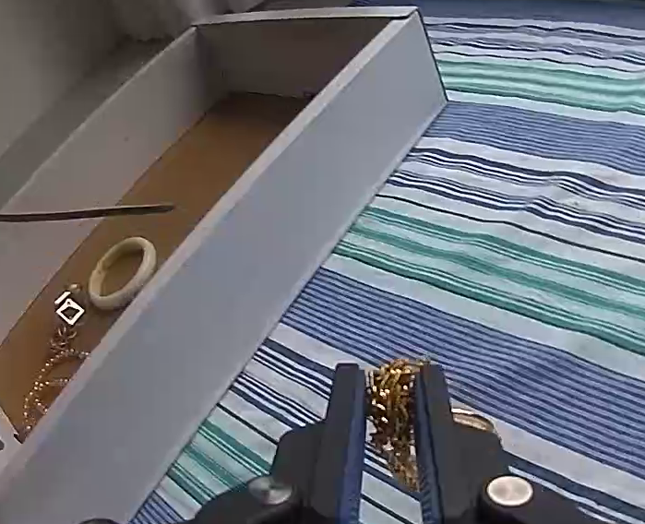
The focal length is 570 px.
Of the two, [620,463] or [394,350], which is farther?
[394,350]

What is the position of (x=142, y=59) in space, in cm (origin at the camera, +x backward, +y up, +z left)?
(-91.6, 34.8, 32.3)

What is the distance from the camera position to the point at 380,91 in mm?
413

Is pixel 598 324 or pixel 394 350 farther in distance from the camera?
pixel 394 350

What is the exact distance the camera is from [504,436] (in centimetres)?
28.0

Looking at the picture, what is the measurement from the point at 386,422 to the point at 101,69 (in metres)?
1.060

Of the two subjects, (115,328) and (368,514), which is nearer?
(368,514)

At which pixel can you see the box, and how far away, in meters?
[229, 293], 0.358 meters

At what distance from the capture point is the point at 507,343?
0.314 meters

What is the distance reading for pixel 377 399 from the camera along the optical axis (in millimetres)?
114

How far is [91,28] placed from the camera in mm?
1008

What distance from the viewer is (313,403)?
343 mm

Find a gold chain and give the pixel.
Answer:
(395, 427)

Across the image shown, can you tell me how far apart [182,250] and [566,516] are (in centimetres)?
29.2

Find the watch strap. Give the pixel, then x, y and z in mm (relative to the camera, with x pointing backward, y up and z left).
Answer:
(72, 217), at (-563, 44, 269)

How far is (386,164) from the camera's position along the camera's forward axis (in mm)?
442

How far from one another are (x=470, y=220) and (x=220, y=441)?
227 millimetres

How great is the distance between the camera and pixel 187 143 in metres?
0.623

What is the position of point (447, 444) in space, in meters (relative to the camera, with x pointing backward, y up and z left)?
(-0.089, -0.030, -0.020)

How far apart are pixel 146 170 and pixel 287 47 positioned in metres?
0.214
